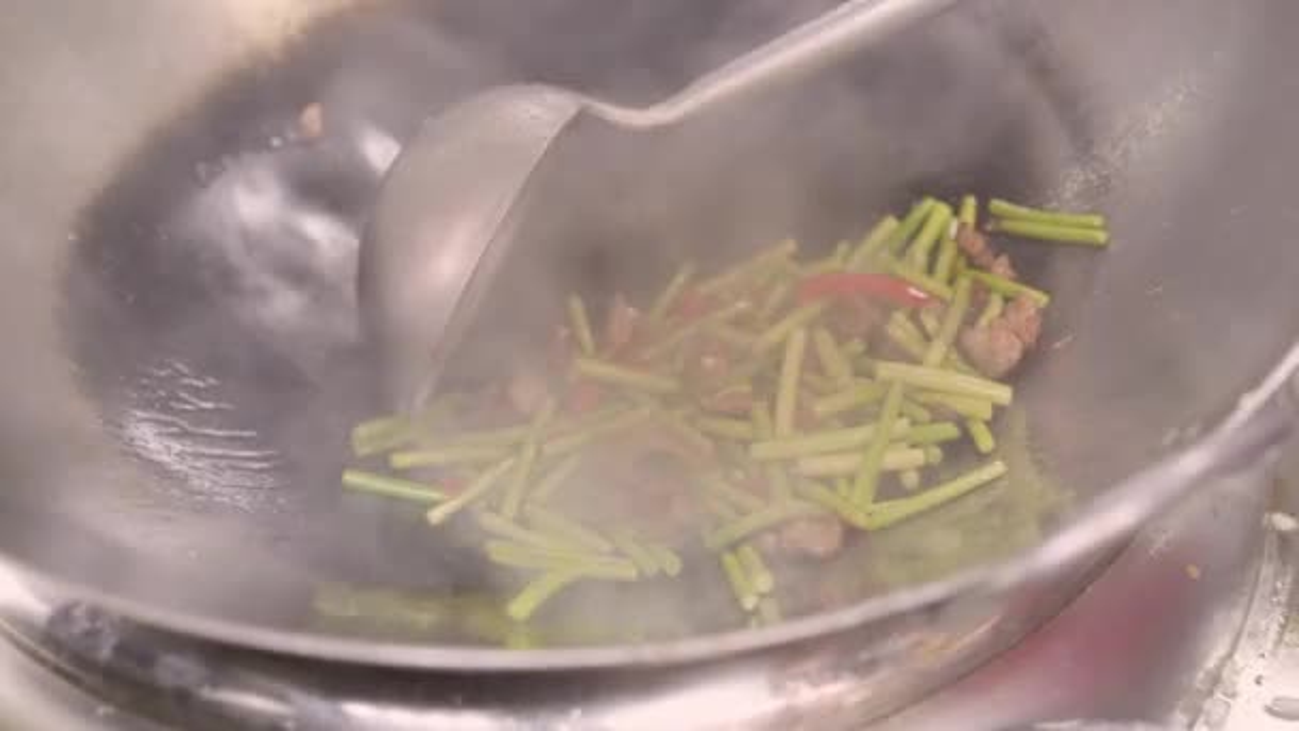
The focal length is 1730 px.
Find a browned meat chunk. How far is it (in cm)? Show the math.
Pixel: (1005, 338)
Opposite edges: (975, 364), (1039, 308)
Span in the image = √((1039 − 975)² + (364 − 308)²) = 85 px
Physical span ≈ 2.4 cm
Distance from the camera = focal length × physical span / span in the image = 1730 × 2.4 / 85 = 48.8 cm
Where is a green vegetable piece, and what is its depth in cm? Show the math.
Pixel: (817, 443)
Opposite edges: (748, 454), (909, 426)
Span in the image = √((909 − 748)² + (454 − 426)²) = 163 px
Physical span ≈ 4.5 cm
Distance from the camera = focal length × physical span / span in the image = 1730 × 4.5 / 163 = 47.8 cm
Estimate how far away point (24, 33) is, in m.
0.48
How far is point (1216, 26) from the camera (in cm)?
49.0
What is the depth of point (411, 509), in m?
0.48
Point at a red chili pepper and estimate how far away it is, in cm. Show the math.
Pixel: (864, 287)
Opposite edges: (800, 285), (932, 298)
Span in the image = √((932 − 800)² + (298 − 285)²) = 133 px
Physical span ≈ 4.0 cm
Distance from the camera = focal length × physical span / span in the image = 1730 × 4.0 / 133 = 52.0 cm
